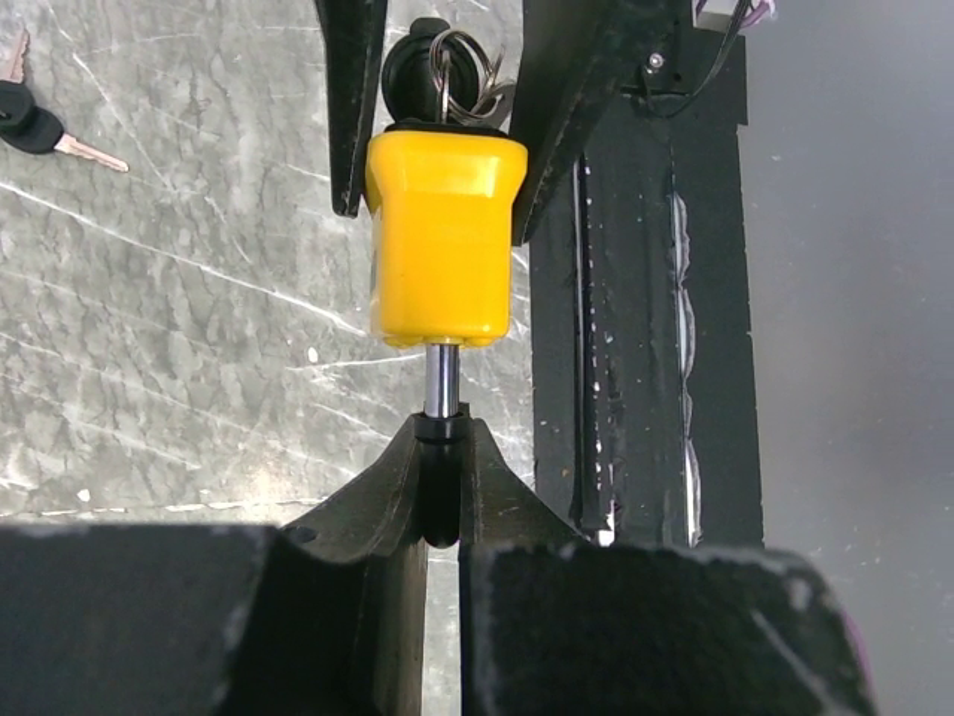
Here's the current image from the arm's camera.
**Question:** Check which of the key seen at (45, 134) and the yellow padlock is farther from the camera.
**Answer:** key

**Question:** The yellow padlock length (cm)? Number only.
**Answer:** 3.6

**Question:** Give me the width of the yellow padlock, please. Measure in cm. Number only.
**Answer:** 2.4

